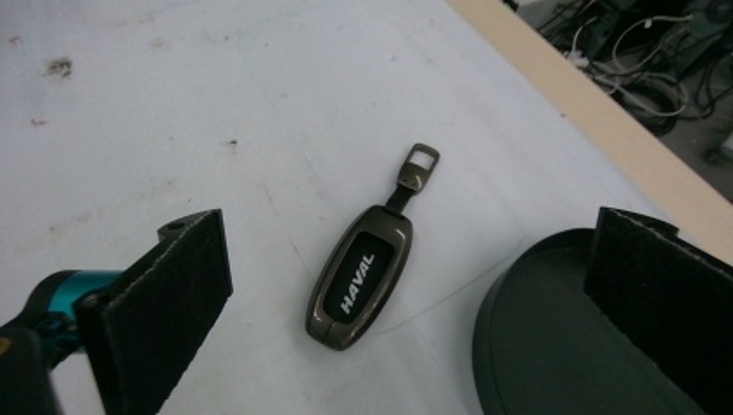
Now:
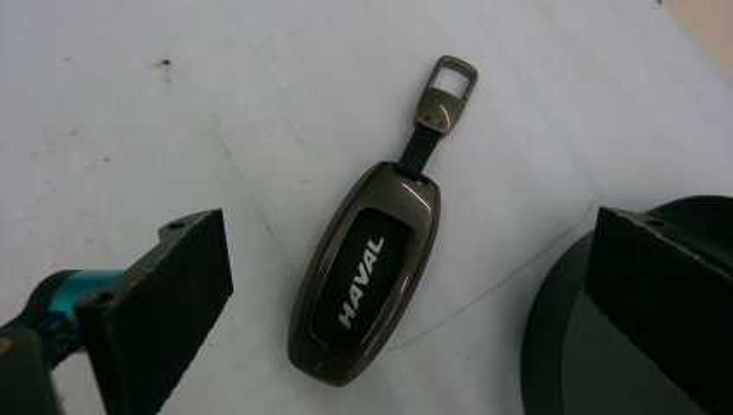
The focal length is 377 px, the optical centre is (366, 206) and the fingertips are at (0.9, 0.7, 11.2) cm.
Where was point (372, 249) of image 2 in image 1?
[365, 261]
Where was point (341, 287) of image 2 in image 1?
[343, 285]
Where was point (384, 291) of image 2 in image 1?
[373, 287]
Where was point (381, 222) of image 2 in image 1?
[372, 243]
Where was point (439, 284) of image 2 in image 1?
[412, 290]
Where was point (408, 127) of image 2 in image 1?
[392, 186]
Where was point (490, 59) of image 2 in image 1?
[449, 146]
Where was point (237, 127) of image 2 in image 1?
[278, 183]
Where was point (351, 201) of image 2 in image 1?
[352, 228]
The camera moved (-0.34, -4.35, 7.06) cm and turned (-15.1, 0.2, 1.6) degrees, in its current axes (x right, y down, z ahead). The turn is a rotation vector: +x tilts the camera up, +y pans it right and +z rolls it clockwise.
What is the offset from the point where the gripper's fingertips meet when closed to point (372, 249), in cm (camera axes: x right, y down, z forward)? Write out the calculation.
In image 1: (365, 261)
Lens distortion: small
With the camera's turn undone = (365, 261) rotated by (15.1, -0.2, -1.6) degrees = (364, 161)
Disparity in y = 161 - 249 = -88 px
Pixels from centre = 161 - 206 = -45 px
Depth = (focal length * move down - pixels from centre * move ahead) / disparity = (377 * (-4.35) - (-45) * 7.06) / (-88) = (-1639.95 - (-317.7)) / (-88) = -1322.25 / (-88) = 15.0 cm
Right of the camera = (x - centre x) * depth / focal length = (372 - 366) * 15.0 / 377 = 0.2 cm
Down from the camera = (y - centre y) * depth / focal length = (249 - 206) * 15.0 / 377 = 1.7 cm
From the fingertips = (right, down, depth) - fingertips = (0.2, 1.7, 15.0) - (0.9, 0.7, 11.2) = (-0.7, 1.0, 3.8) cm
Would closing now pinch that exact spot? no
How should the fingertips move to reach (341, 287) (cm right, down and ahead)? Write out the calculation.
In image 1: (343, 285)
Lens distortion: small
With the camera's turn undone = (343, 285) rotated by (15.1, -0.2, -1.6) degrees = (343, 185)
Disparity in y = 185 - 287 = -102 px
Pixels from centre = 185 - 206 = -21 px
Depth = (focal length * move down - pixels from centre * move ahead) / disparity = (377 * (-4.35) - (-21) * 7.06) / (-102) = (-1639.95 - (-148.26)) / (-102) = -1491.69 / (-102) = 14.6 cm
Right of the camera = (x - centre x) * depth / focal length = (341 - 366) * 14.6 / 377 = -1.0 cm
Down from the camera = (y - centre y) * depth / focal length = (287 - 206) * 14.6 / 377 = 3.1 cm
From the fingertips = (right, down, depth) - fingertips = (-1.0, 3.1, 14.6) - (0.9, 0.7, 11.2) = (-1.9, 2.4, 3.4) cm
Would closing now pinch that exact spot? no
